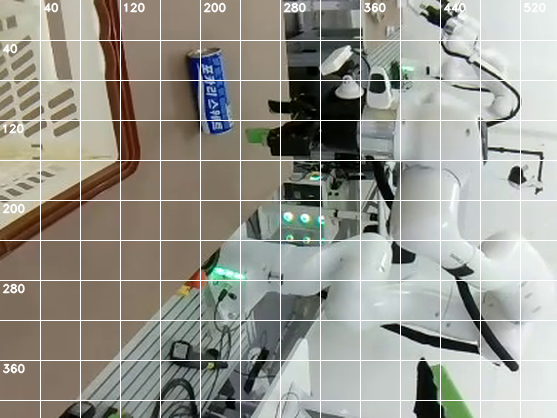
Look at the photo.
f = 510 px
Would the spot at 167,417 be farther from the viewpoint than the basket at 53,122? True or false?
true
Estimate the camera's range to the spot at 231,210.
962 mm
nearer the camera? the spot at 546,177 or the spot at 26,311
the spot at 26,311
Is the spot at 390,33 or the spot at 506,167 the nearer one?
the spot at 390,33
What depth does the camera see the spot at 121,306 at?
678 mm
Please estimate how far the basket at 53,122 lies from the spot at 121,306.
369 mm
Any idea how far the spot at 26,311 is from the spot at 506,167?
3475 mm
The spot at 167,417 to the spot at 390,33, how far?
2593 mm
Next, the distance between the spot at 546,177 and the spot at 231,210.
4241 mm
